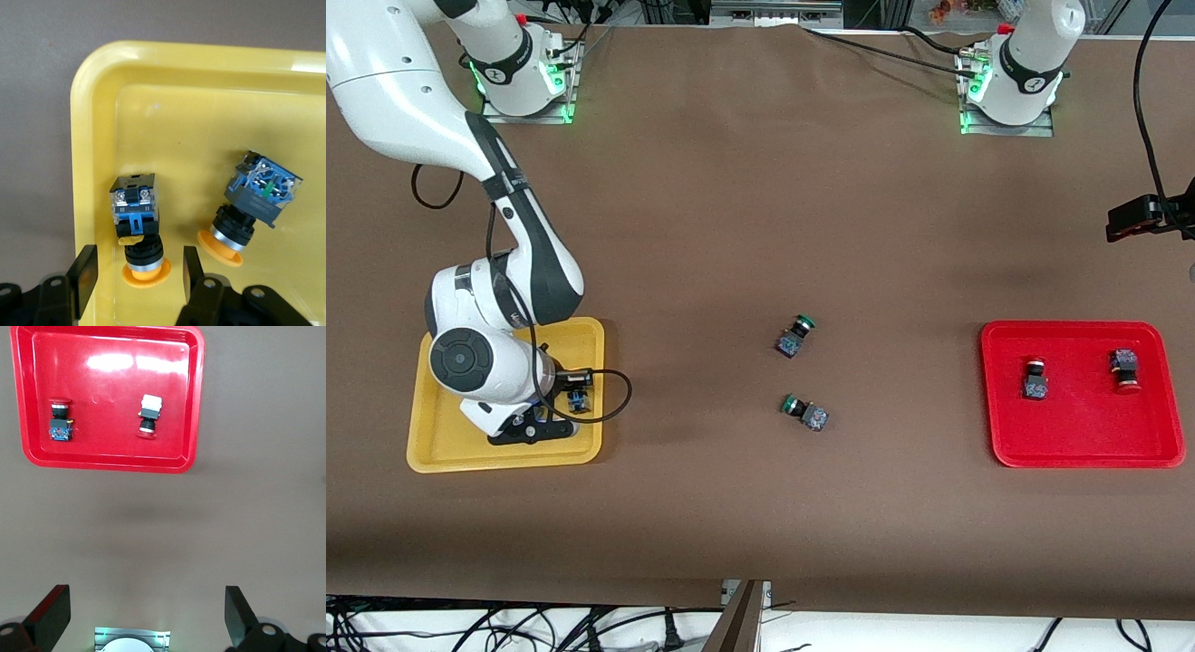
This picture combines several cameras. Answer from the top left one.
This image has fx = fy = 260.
Estimate the distance from the camera to the yellow button seen at 137,225. [centimetres]
~18.1 cm
Estimate the distance from the camera to the spot at pixel 240,31. [centimetres]
~18.2 cm
Estimate the distance from the camera to the spot at pixel 35,53. [centimetres]
~18.4 cm
